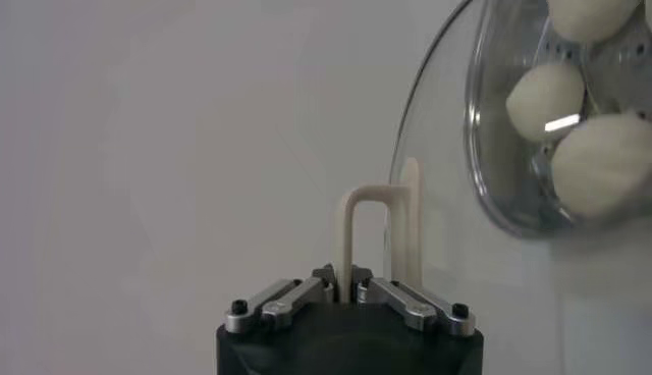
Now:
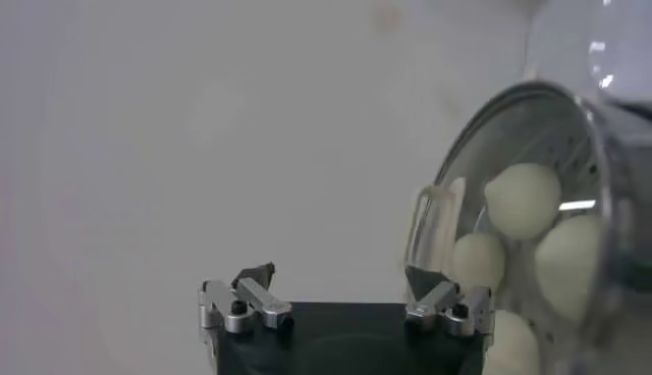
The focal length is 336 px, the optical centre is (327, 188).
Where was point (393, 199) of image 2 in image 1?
[426, 95]
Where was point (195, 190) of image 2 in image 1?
[214, 130]
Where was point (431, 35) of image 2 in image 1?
out of view
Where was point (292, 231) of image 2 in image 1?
[325, 151]
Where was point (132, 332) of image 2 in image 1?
[185, 282]
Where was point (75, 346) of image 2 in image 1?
[133, 306]
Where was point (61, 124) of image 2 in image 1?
[67, 94]
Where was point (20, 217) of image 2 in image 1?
[51, 192]
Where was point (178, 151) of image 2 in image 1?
[188, 95]
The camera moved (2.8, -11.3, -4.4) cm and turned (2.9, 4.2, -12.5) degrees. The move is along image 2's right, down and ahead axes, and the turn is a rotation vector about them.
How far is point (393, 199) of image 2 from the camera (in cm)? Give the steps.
Match in image 1: (426, 95)
Lens distortion: small
With the camera's turn undone = (426, 95) rotated by (-2.9, -4.2, 12.5) degrees = (414, 135)
Parallax in y = 135 - 199 = -64 px
Pixels from centre = 135 - 188 = -53 px
Depth = (focal length * move down - pixels from centre * move ahead) / parallax = (336 * (-11.3) - (-53) * (-4.4)) / (-64) = (-3796.8 - 233.2) / (-64) = -4030 / (-64) = 63.0 cm
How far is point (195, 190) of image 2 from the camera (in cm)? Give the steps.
Match in image 1: (214, 130)
Lens distortion: small
With the camera's turn undone = (214, 130) rotated by (-2.9, -4.2, 12.5) degrees = (201, 120)
Parallax in y = 120 - 190 = -70 px
Pixels from centre = 120 - 188 = -68 px
Depth = (focal length * move down - pixels from centre * move ahead) / parallax = (336 * (-11.3) - (-68) * (-4.4)) / (-70) = (-3796.8 - 299.2) / (-70) = -4096 / (-70) = 58.5 cm
